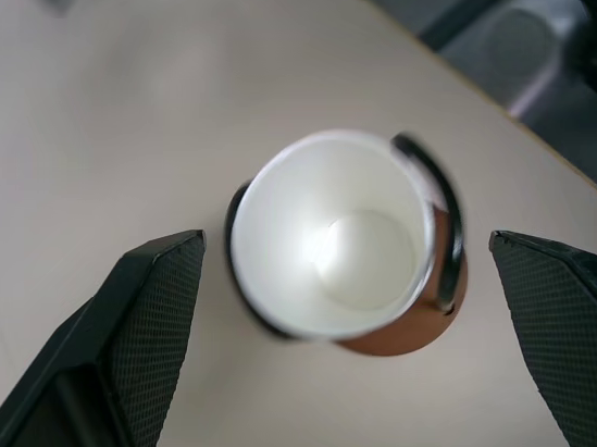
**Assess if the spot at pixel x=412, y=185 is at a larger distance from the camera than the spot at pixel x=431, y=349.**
no

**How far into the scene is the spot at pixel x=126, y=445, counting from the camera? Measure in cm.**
6.6 centimetres

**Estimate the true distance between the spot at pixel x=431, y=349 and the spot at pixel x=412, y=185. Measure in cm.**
11.6 centimetres

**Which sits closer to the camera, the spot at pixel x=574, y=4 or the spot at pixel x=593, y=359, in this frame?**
the spot at pixel x=593, y=359

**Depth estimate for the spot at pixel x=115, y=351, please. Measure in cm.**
6.1 centimetres

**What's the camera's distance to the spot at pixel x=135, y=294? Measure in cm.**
6.7 centimetres

